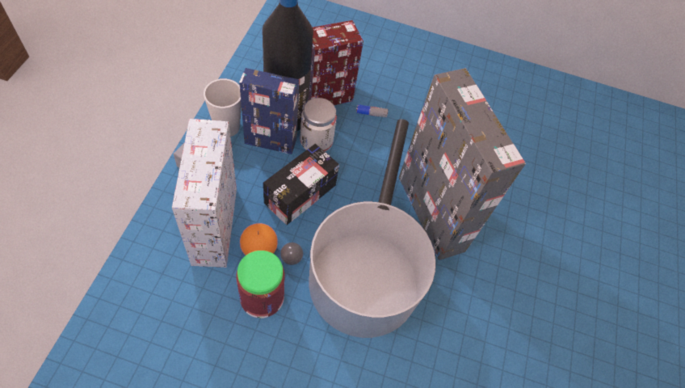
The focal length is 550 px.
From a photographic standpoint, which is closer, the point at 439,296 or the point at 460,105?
the point at 460,105

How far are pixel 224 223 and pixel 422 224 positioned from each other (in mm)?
370

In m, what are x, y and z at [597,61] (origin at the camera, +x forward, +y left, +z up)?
(1.242, -0.580, 0.301)

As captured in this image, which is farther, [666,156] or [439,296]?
[666,156]

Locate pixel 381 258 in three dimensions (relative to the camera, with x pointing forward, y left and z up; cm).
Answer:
(98.8, -7.1, -11.6)

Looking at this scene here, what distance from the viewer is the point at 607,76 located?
126.5 centimetres

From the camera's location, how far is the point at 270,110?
98.7cm

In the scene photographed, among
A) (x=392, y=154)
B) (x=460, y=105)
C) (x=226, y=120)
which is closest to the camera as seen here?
(x=460, y=105)

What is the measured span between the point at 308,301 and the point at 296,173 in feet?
0.74

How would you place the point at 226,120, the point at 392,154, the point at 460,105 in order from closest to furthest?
the point at 460,105, the point at 392,154, the point at 226,120

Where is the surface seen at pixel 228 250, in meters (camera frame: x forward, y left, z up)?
(0.961, 0.201, -0.100)

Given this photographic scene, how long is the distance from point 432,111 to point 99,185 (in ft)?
4.37

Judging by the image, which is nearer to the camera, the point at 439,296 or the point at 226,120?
the point at 439,296

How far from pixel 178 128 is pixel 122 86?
0.947 feet

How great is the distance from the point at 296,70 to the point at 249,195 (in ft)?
0.82

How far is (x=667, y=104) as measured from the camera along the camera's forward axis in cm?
127.2

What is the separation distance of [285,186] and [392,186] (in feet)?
0.62

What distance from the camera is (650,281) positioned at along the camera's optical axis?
102.4cm

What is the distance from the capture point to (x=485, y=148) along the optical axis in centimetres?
77.4

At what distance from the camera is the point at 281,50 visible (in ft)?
3.03

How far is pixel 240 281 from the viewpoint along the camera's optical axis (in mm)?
820

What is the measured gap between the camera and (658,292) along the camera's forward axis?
39.94 inches

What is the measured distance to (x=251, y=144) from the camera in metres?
1.09
